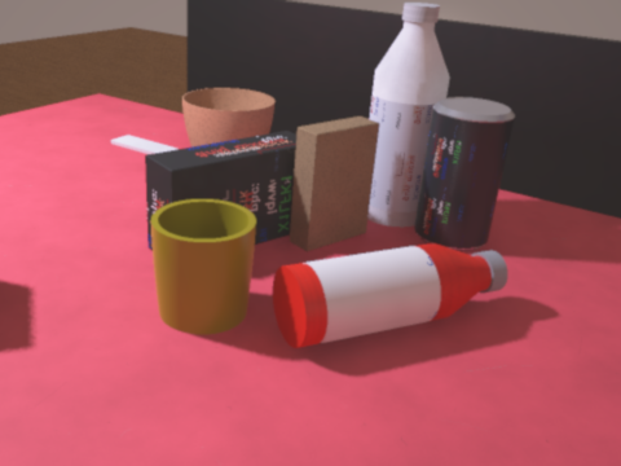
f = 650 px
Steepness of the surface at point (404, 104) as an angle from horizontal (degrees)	89 deg
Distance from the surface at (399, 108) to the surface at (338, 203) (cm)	10.0 centimetres
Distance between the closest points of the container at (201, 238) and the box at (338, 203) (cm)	9.1 centimetres
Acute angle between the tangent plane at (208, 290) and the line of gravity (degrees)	3 deg
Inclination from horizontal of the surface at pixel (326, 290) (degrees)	42 deg
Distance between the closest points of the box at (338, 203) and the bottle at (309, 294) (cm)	8.8 centimetres
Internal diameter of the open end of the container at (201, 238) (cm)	6.1 centimetres
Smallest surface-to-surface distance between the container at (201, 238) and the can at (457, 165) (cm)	18.8 centimetres
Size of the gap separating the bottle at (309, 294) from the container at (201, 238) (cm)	1.6 centimetres
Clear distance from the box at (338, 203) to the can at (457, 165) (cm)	4.4 centimetres
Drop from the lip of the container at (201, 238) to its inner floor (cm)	6.5 centimetres
